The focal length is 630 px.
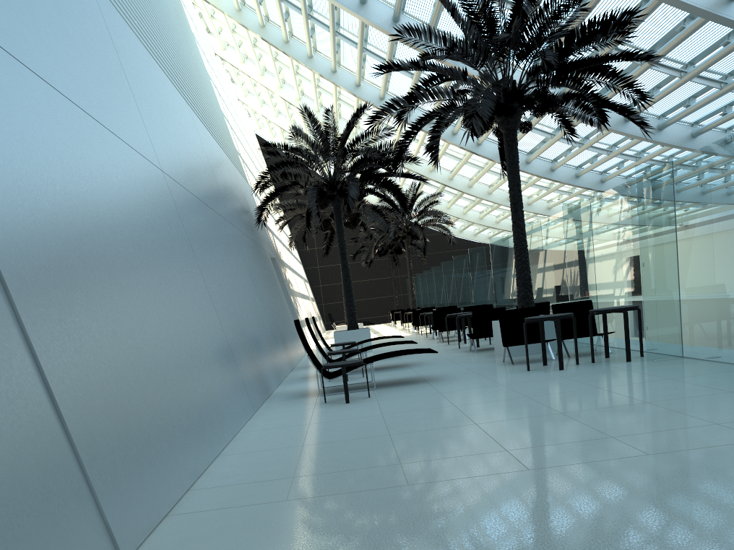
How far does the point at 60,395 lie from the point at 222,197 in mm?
10383

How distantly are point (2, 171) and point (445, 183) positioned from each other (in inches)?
1069

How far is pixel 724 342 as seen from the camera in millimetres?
7727

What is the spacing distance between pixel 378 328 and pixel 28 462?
32406 millimetres

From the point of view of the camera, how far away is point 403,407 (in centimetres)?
723

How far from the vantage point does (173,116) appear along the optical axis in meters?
10.9

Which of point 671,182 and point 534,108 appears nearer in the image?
point 671,182

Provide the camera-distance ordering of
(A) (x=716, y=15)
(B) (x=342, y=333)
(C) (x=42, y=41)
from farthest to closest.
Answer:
(B) (x=342, y=333), (A) (x=716, y=15), (C) (x=42, y=41)

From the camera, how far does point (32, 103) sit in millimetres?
4691

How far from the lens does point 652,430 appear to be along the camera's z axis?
4.76m

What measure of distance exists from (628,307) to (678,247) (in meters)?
1.00

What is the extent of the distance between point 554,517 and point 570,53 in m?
9.77

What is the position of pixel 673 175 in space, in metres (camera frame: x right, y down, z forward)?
(4.10, -1.30, 8.82)

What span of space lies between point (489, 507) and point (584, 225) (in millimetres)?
9083

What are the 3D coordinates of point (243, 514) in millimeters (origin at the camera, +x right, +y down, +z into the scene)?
(-792, 1510, 3812)

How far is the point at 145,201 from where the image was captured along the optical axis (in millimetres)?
6809

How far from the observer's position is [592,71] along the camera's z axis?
12123mm

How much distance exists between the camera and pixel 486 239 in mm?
42320

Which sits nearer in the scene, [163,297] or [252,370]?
[163,297]

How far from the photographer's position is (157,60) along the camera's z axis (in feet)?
38.2

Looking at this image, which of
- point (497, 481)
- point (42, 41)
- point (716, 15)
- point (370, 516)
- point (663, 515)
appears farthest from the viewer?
point (716, 15)

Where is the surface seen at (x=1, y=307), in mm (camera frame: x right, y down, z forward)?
(-1803, 164, 3131)

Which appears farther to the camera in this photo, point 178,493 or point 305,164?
point 305,164
